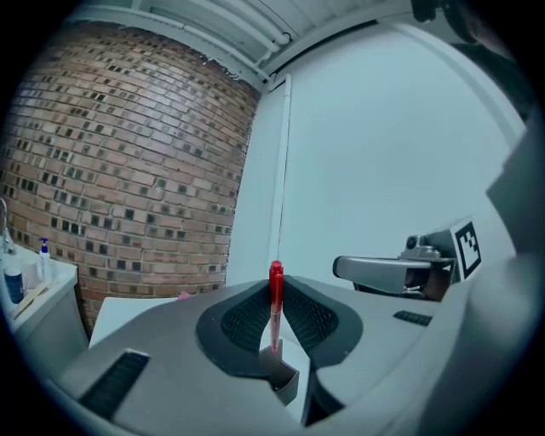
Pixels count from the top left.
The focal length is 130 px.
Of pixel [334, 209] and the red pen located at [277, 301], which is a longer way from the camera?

pixel [334, 209]

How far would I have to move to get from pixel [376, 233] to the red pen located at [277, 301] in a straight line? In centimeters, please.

35.8 cm

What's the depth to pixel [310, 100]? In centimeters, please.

57.5 cm

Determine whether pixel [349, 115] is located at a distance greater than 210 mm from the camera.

yes

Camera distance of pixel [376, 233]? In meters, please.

0.307 m

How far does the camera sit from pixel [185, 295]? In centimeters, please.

51.9 cm

